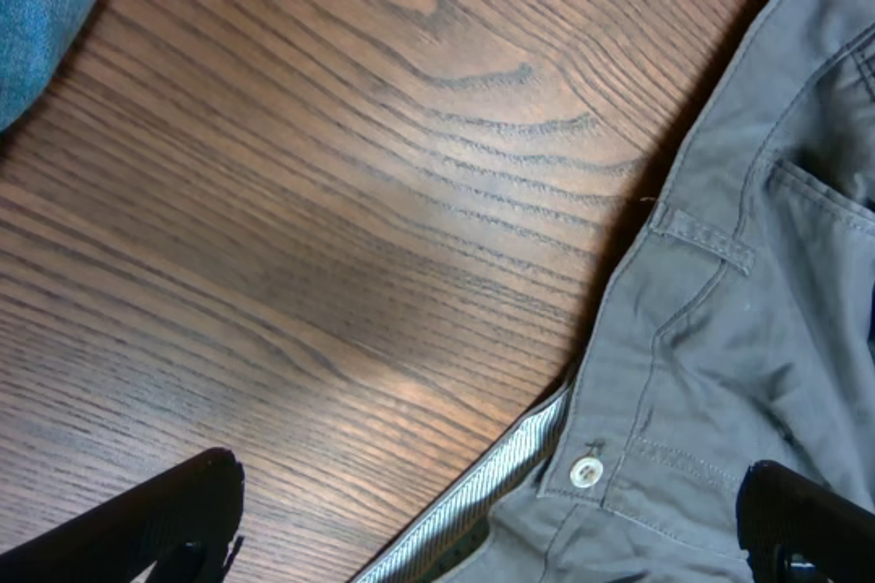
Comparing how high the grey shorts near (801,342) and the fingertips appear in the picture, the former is higher.
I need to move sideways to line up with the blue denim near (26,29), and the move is 116mm to the left.
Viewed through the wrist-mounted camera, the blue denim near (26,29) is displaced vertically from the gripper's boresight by 74mm up.
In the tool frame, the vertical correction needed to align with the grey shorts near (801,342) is 47mm down.
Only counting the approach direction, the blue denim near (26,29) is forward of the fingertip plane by 75mm.
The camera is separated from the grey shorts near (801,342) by 226mm.
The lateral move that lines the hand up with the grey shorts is 133mm to the right.
